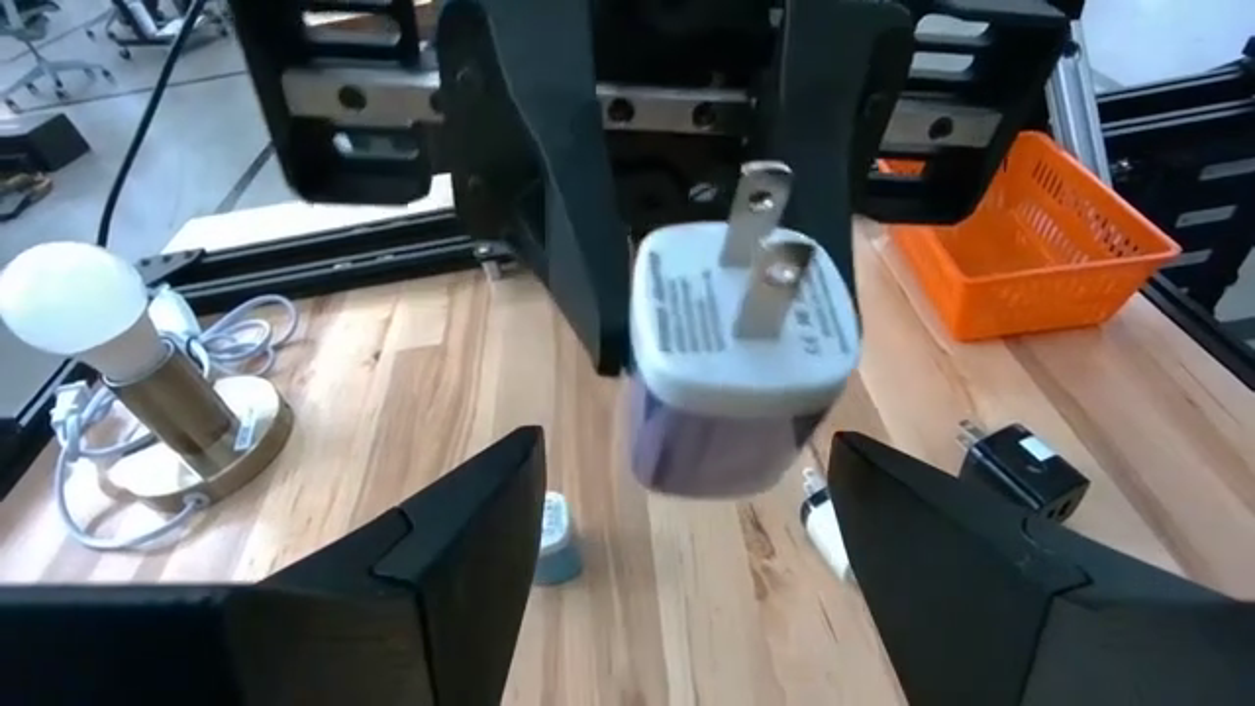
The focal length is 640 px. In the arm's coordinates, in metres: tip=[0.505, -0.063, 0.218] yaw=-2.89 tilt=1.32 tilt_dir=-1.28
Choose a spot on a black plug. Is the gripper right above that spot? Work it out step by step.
Black plug: at (1012, 463)
Spot straight below the gripper: (691, 469)
Gap right in the picture ≈ 0.139 m
Gap up in the picture ≈ 0.122 m
Picture right, in the arm's axes = (cos(yaw), sin(yaw)) = (cos(-2.89), sin(-2.89)) = (-0.969, -0.249)
Picture up, in the arm's axes = (-sin(yaw), cos(yaw)) = (0.249, -0.969)
Move = gap right · picture right + gap up · picture up = 0.139 · (-0.969, -0.249) + 0.122 · (0.249, -0.969) = (-0.104, -0.153) m
Goal = tip + move = (0.505, -0.063) + (-0.104, -0.153) = (0.401, -0.216) m
Length of the move = √((-0.104)² + (-0.153)²) = 0.185 m
Lined up (within 0.02 m)? 0.185 ≥ 0.02, so no
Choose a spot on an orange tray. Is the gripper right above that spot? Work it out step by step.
Orange tray: at (1030, 253)
Spot straight below the gripper: (691, 469)
Gap right in the picture ≈ 0.242 m
Gap up in the picture ≈ 0.316 m
Picture right, in the arm's axes = (cos(yaw), sin(yaw)) = (cos(-2.89), sin(-2.89)) = (-0.969, -0.249)
Picture up, in the arm's axes = (-sin(yaw), cos(yaw)) = (0.249, -0.969)
Move = gap right · picture right + gap up · picture up = 0.242 · (-0.969, -0.249) + 0.316 · (0.249, -0.969) = (-0.156, -0.366) m
Goal = tip + move = (0.505, -0.063) + (-0.156, -0.366) = (0.349, -0.429) m
Length of the move = √((-0.156)² + (-0.366)²) = 0.398 m
Lined up (within 0.02 m)? 0.398 ≥ 0.02, so no
